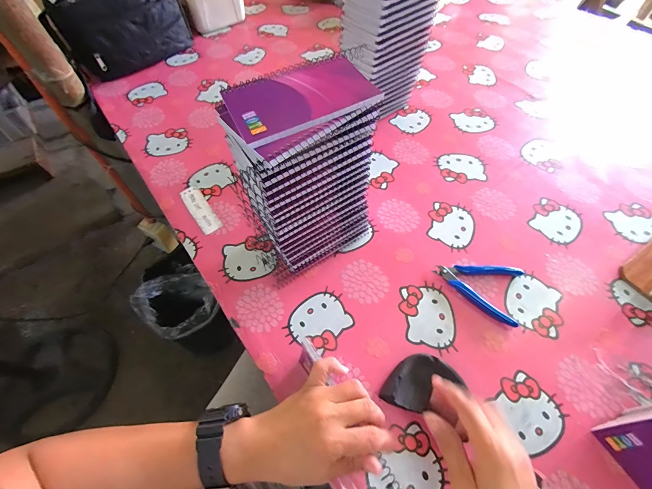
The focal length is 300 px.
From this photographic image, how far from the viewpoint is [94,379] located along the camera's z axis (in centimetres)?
124.5

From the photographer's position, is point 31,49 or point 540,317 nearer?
point 540,317

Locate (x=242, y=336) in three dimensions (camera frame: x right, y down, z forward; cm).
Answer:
(-10.9, 12.1, 39.8)

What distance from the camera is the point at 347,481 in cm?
32.4

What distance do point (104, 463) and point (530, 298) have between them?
20.19 inches

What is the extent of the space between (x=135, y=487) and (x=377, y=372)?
26.0 cm

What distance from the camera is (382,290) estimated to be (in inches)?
16.80

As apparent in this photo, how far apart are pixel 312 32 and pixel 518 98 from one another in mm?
538

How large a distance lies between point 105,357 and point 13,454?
122.6 cm

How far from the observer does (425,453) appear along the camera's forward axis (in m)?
0.33

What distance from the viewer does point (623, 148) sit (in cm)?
56.9

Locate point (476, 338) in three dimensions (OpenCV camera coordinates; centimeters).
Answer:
(19.4, 12.1, 39.3)

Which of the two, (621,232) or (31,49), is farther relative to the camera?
(31,49)

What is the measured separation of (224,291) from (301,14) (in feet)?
2.74

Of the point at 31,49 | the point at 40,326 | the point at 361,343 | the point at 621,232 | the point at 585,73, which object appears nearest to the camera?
the point at 361,343

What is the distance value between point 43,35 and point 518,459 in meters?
0.88

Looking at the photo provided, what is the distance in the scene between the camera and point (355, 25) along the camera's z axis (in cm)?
47.9

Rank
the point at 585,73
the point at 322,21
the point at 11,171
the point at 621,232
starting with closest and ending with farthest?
the point at 621,232
the point at 585,73
the point at 322,21
the point at 11,171

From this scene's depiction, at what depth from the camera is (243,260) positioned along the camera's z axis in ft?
1.50

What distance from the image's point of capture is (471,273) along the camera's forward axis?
17.20 inches

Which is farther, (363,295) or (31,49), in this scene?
(31,49)

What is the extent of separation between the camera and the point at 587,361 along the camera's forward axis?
37.4 centimetres

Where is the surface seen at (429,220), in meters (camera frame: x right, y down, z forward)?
(0.166, -0.039, 0.488)
